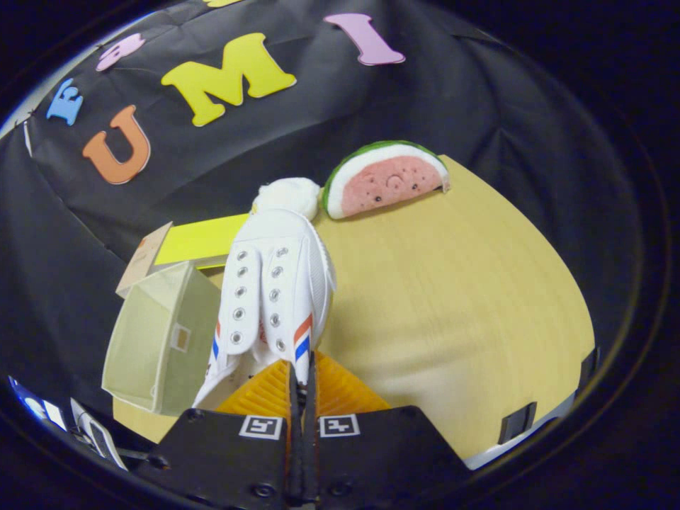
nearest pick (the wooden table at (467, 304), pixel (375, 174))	wooden table at (467, 304)
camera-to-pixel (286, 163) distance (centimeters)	68
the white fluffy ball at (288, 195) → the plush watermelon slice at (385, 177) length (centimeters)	21
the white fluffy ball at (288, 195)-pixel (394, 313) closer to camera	pixel (394, 313)
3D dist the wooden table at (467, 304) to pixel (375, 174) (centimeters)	33
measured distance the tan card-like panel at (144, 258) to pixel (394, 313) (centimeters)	65
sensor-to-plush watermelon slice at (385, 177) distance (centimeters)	44
